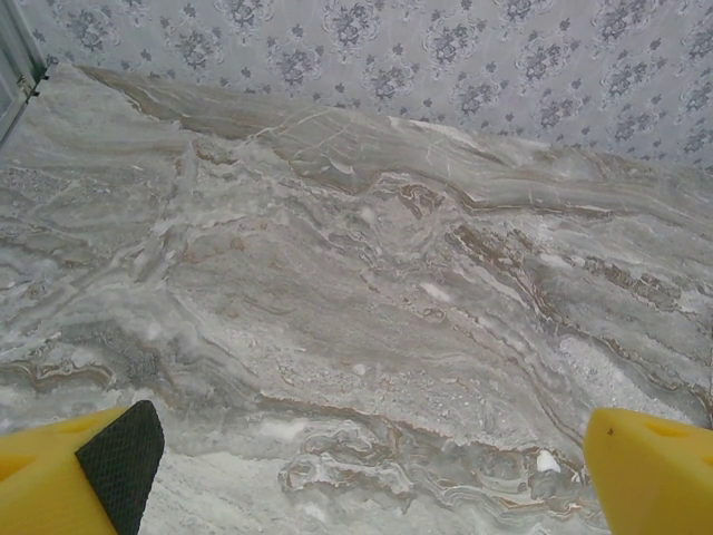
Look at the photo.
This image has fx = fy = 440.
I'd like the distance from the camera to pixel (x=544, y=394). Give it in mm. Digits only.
406

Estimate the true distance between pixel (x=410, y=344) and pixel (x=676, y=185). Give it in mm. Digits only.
485

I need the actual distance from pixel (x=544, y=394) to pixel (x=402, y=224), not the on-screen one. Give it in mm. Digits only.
219

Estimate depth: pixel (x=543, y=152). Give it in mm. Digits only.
589

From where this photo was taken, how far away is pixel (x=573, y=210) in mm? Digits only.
542

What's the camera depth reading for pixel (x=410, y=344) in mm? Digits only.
405

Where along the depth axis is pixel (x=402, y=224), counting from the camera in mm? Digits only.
477

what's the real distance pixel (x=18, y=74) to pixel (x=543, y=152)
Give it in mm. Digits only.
640

